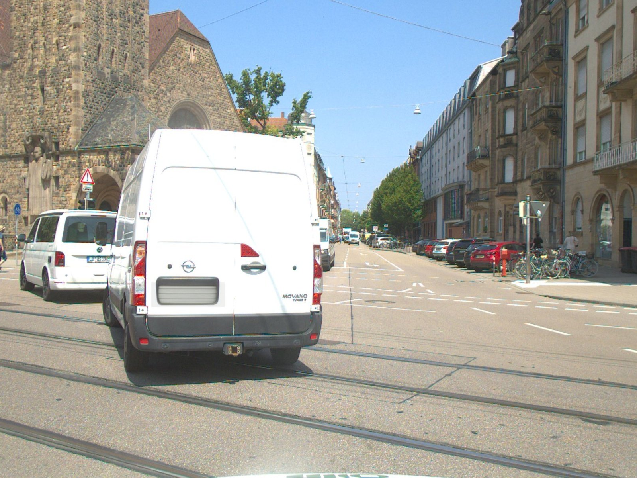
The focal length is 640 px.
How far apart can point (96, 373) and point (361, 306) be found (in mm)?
8540

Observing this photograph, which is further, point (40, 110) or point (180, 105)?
point (180, 105)

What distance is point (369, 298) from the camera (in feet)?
55.6

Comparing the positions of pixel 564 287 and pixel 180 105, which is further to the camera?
pixel 180 105

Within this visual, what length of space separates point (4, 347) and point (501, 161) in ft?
155

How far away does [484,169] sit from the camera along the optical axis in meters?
60.0

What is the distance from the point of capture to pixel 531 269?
27.1m

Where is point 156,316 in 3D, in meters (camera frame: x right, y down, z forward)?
(-1.55, 0.70, 6.11)

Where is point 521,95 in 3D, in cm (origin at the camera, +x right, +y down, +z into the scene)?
(1531, -1036, 4889)

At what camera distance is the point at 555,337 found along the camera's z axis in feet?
34.4

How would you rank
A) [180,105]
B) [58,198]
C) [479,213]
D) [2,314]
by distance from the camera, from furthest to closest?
[479,213] → [180,105] → [58,198] → [2,314]

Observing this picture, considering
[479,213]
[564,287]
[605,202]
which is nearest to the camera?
[564,287]

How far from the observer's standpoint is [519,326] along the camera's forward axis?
1186cm

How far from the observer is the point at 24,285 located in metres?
18.9

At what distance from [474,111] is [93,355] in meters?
61.4

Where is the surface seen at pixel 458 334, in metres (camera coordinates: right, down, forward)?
(2.27, 1.47, 10.50)

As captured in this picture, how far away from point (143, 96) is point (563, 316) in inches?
1649

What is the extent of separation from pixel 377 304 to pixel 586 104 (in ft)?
84.0

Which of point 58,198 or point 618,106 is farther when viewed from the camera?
point 58,198

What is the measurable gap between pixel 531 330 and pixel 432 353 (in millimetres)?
3687

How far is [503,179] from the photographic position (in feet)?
167

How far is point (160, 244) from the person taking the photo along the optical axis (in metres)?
6.14

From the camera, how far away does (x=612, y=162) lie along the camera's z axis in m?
31.8
